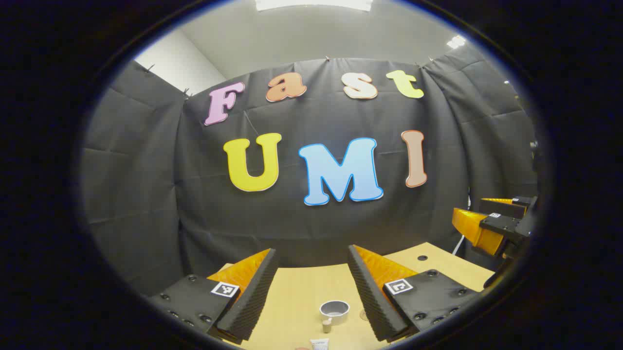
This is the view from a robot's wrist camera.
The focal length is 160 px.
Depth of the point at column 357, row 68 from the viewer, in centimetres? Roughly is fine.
85 centimetres.
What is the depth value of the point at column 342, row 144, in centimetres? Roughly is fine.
81 centimetres.
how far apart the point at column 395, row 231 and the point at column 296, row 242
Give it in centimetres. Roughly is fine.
58 centimetres.
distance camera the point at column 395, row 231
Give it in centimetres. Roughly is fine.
77 centimetres.
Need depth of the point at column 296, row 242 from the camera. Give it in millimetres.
795 millimetres.
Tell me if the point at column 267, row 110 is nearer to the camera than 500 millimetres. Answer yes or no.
No.
